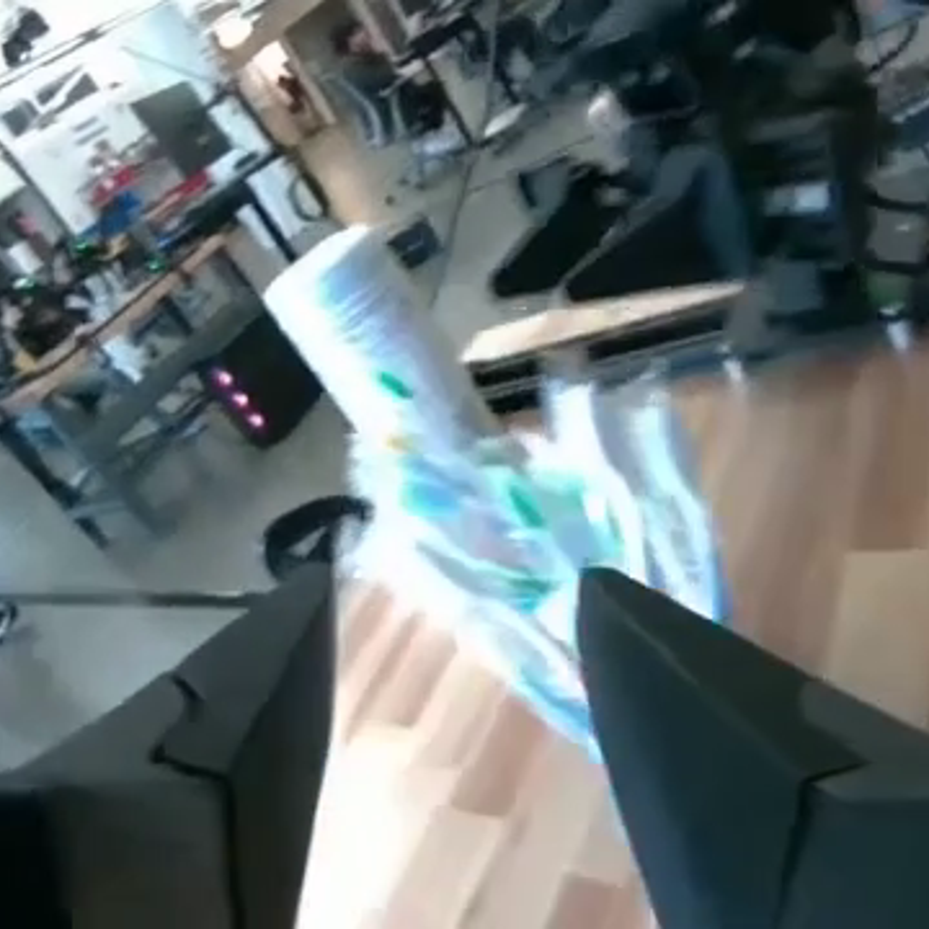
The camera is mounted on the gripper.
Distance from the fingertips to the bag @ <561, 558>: 21 centimeters.
